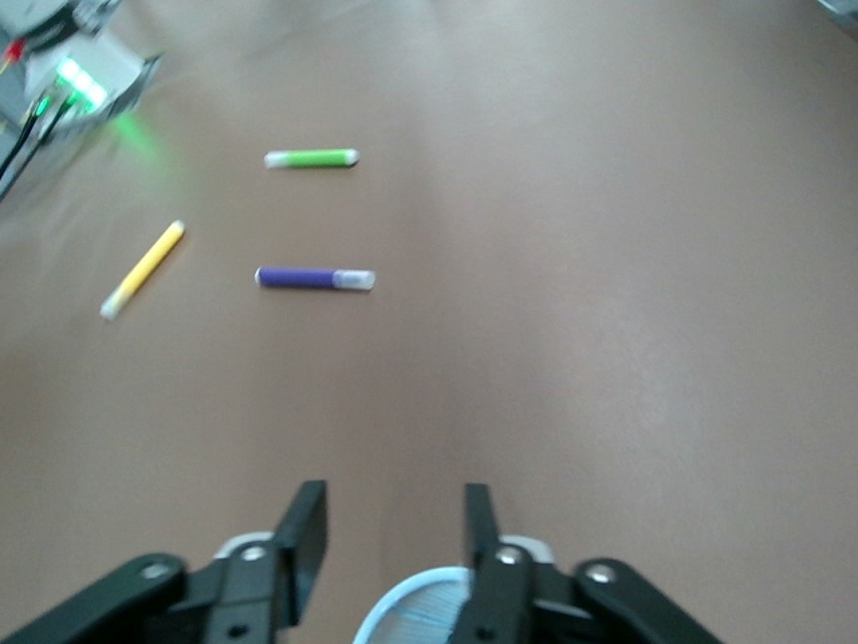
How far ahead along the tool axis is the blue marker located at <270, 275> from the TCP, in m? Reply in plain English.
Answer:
In the pointing direction, the distance still to close between the jaws and the blue marker located at <270, 275> is 0.349 m.
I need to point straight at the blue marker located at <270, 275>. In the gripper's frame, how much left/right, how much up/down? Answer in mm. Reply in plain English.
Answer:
The sideways and vertical offset from the gripper's axis to the blue marker located at <270, 275> is 143 mm left and 67 mm up.
